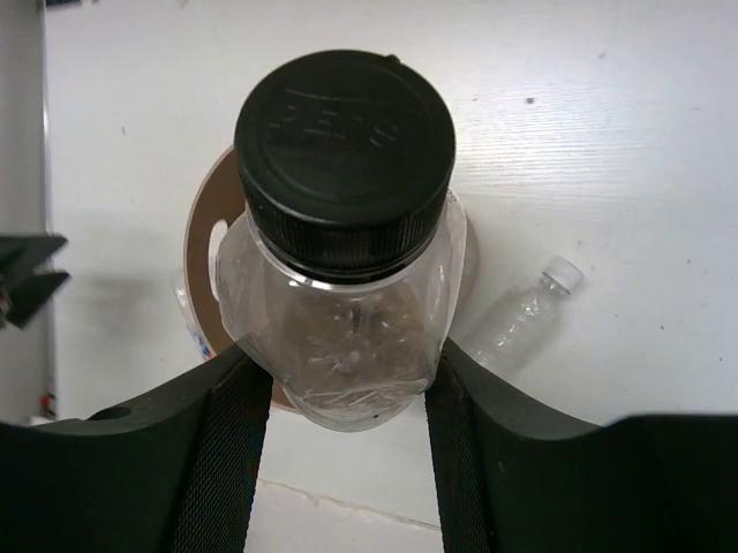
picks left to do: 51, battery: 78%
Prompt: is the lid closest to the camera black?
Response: yes, the lid closest to the camera is black.

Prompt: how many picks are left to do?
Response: there are 51 picks left to do.

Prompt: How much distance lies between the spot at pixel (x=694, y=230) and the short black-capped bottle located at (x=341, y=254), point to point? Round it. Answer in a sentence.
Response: They're about 46 cm apart.

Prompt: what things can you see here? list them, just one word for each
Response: bottles, container, table, gripper

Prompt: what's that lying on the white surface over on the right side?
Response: a clear plastic bottle with a white cap

